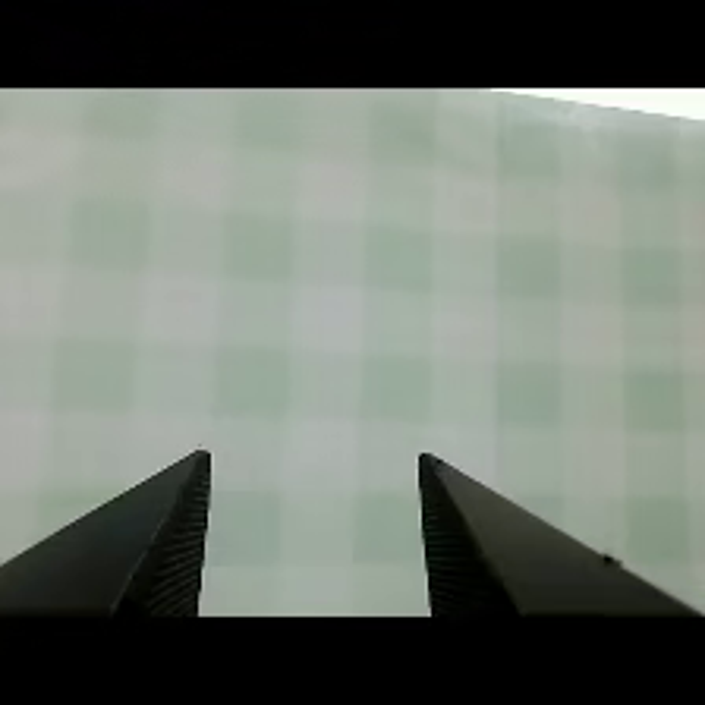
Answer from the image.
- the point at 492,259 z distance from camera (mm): 422
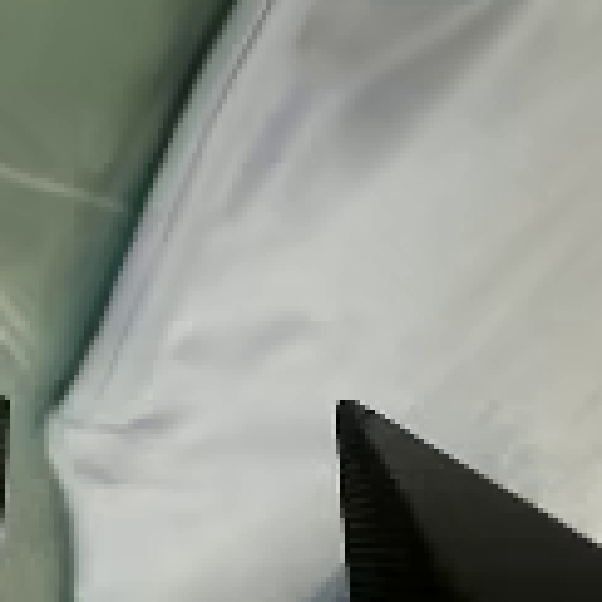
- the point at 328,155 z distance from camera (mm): 232
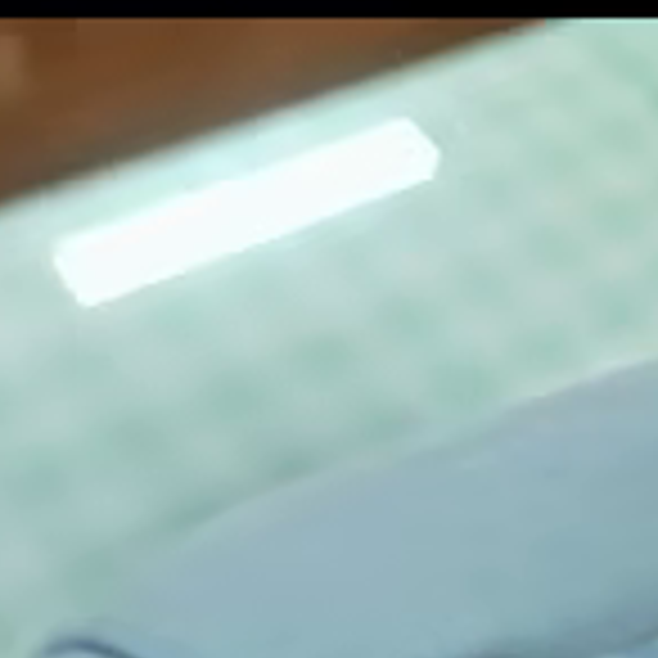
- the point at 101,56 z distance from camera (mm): 915
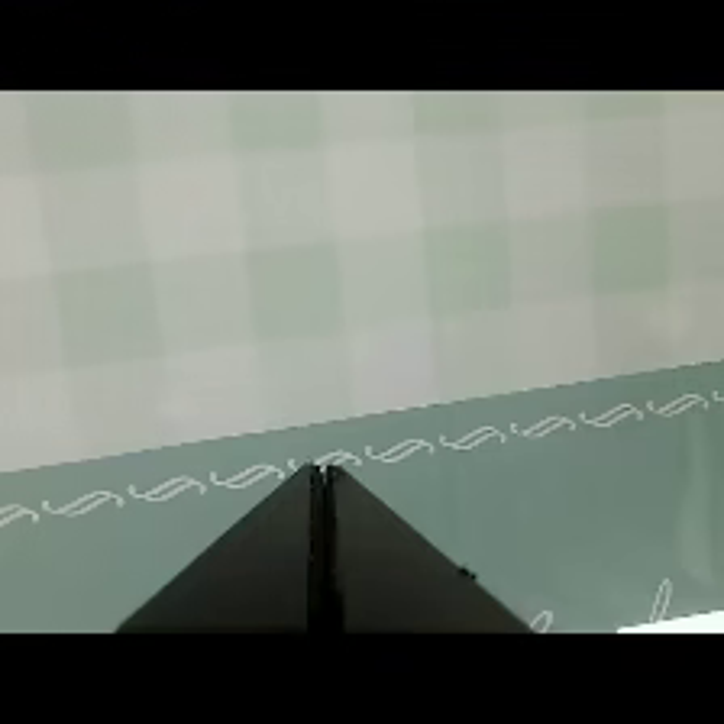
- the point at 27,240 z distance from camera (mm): 308
